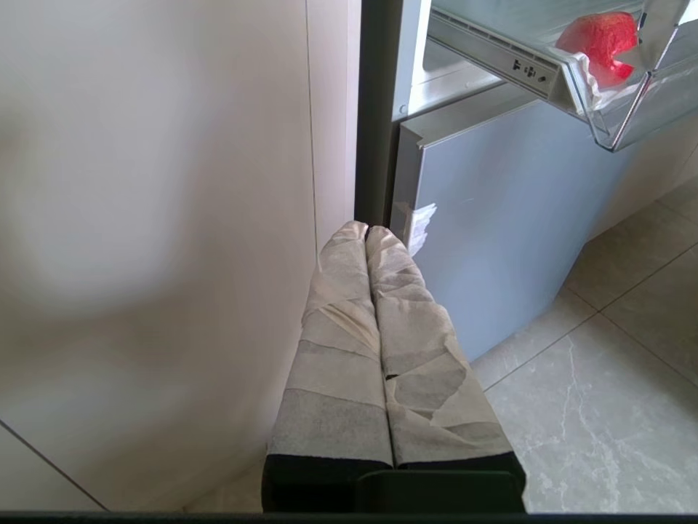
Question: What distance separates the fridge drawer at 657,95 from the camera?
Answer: Around 43 cm

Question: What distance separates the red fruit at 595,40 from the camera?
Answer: Around 47 cm

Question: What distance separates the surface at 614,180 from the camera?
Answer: Around 98 cm

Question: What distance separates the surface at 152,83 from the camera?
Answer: Around 39 cm

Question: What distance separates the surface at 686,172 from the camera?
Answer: Around 156 cm

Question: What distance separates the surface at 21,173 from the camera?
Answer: Around 37 cm

